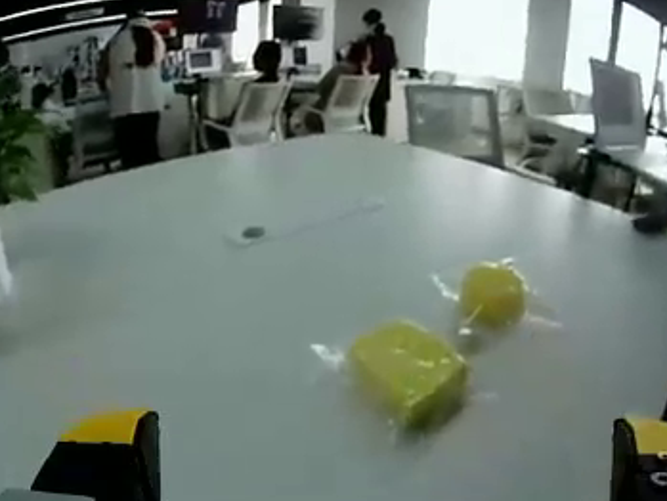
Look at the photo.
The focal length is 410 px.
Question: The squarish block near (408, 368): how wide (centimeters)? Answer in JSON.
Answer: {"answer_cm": 10.3}

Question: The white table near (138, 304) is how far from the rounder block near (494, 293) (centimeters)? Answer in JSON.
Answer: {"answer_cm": 42.3}

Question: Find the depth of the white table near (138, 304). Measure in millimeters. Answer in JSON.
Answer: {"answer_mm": 420}

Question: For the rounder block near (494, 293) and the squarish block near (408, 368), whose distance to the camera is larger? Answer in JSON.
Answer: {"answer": "rounder block"}

